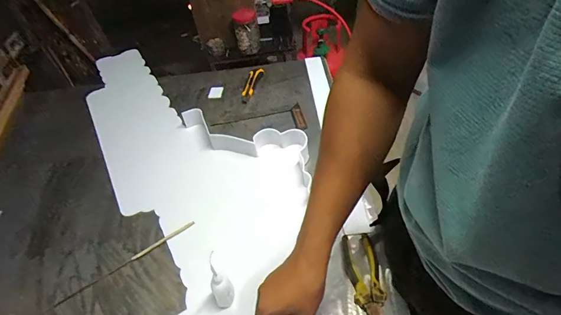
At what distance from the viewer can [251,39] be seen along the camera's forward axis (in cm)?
160.7

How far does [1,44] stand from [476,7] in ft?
7.115

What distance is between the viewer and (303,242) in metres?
0.437

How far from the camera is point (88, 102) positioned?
108.3 centimetres

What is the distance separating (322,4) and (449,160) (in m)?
1.806

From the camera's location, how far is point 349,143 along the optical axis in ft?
1.345

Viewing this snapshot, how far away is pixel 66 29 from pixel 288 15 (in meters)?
1.072

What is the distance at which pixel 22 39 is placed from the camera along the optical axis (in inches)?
67.57

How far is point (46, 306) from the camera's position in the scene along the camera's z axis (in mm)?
630

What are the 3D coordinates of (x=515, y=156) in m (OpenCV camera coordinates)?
(0.164, -0.001, 0.239)

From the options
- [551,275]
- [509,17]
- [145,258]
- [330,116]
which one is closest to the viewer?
[509,17]

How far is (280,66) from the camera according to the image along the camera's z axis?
113.7cm

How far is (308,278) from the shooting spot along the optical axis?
431mm

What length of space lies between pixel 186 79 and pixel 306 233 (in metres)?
0.866

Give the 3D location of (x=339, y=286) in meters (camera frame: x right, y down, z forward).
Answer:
(0.106, 0.230, 0.611)

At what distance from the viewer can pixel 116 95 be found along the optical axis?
3.788 ft

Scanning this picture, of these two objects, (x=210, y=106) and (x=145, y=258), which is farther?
(x=210, y=106)

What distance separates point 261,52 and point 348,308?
1.356 m

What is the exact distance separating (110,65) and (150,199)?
626 mm

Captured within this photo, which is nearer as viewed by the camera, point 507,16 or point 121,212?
point 507,16

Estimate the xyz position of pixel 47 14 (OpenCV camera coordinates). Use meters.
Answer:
(-1.019, -0.627, 1.498)

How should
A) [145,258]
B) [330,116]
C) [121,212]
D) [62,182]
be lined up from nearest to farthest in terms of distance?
[330,116]
[145,258]
[121,212]
[62,182]

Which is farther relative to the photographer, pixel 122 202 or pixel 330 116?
pixel 122 202
